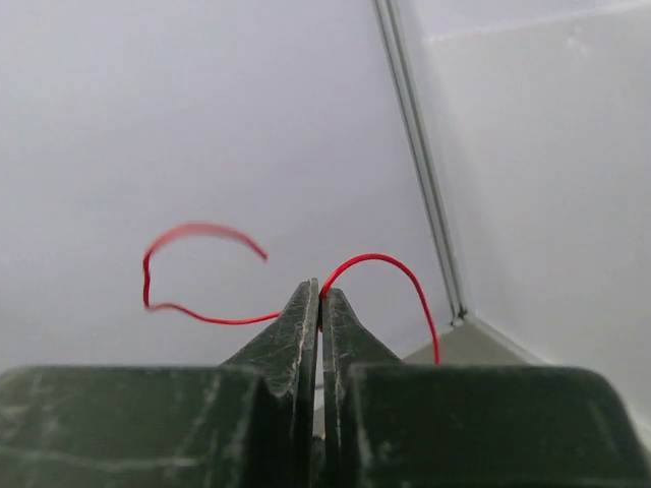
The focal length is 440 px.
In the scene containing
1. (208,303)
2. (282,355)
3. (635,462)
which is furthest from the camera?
(208,303)

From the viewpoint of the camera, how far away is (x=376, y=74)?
0.81m

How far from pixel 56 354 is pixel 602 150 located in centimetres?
89.3

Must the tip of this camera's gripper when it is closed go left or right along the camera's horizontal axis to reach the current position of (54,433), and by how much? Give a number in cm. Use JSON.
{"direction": "left", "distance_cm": 1.8}

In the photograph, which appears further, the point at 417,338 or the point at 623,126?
the point at 417,338

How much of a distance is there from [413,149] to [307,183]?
0.23m

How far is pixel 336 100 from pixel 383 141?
0.13 m

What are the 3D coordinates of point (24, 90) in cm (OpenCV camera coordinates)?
(-43.6, -22.2, 63.6)

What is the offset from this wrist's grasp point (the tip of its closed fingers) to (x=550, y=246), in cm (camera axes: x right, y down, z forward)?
(35.1, -1.3, 52.7)

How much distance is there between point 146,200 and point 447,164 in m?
0.55

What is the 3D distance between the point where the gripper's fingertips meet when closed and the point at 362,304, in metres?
0.82

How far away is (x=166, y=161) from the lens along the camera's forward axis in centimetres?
73.1

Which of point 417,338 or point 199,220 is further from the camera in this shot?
point 417,338

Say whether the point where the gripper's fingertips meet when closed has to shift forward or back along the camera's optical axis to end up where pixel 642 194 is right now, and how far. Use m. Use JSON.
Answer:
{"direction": "forward", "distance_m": 0.350}

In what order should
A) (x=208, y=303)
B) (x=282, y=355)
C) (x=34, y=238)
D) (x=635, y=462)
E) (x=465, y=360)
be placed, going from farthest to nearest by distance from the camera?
(x=465, y=360) → (x=208, y=303) → (x=34, y=238) → (x=282, y=355) → (x=635, y=462)

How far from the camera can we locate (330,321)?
4.29 inches

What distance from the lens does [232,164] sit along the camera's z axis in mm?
771

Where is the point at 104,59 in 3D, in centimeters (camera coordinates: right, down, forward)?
(-33.2, -27.7, 65.8)

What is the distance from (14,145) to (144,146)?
0.18m

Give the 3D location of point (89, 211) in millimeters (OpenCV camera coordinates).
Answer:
(-384, -52, 715)

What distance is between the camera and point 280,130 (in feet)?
2.56

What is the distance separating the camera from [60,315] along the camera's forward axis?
748 millimetres

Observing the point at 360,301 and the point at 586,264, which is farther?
the point at 360,301

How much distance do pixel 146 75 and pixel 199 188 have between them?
0.19 meters

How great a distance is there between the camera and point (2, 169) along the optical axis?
2.151 ft

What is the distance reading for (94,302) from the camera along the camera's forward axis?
76.0 centimetres

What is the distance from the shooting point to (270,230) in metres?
0.83
